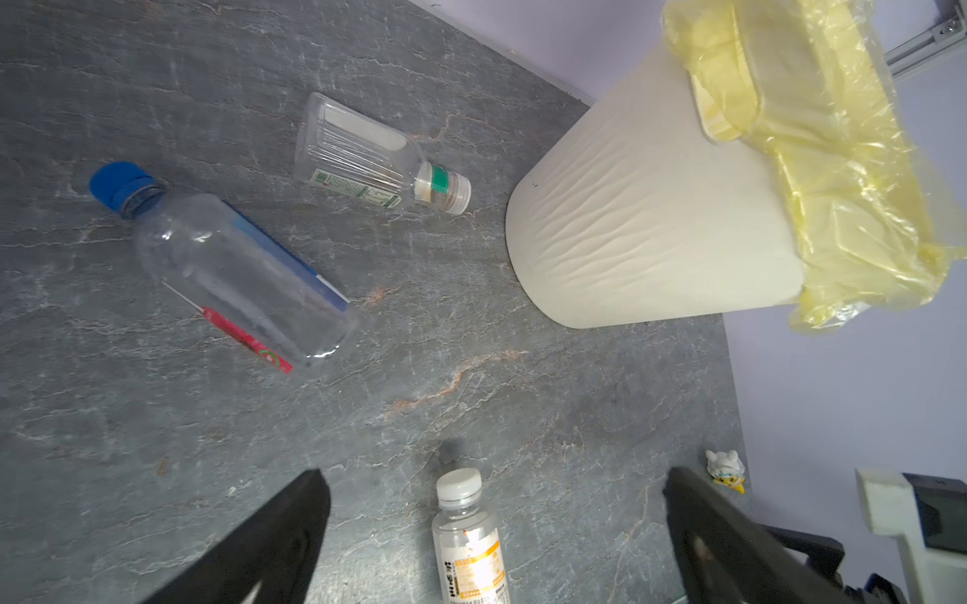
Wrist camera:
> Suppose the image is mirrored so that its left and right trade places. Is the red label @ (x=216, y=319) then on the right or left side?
Right.
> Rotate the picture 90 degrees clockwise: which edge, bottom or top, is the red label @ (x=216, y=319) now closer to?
Top.
